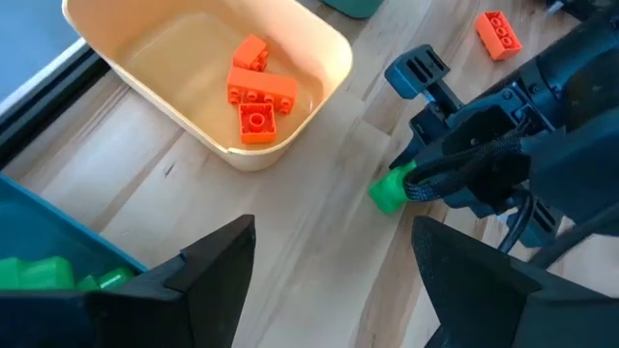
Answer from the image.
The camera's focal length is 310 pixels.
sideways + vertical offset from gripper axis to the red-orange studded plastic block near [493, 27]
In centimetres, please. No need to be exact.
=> It's 23 cm right and 10 cm up.
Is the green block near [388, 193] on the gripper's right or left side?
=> My answer: right.
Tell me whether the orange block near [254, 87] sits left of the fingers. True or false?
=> true
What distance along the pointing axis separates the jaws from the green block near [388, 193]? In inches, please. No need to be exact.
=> Approximately 7 in.
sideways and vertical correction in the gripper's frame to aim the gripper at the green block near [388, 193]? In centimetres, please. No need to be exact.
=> It's 6 cm right and 6 cm down.
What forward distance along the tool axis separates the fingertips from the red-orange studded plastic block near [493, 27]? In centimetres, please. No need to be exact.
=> Roughly 36 cm ahead of the tips.
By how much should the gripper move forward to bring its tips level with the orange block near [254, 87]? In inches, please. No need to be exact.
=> Something like 8 in.
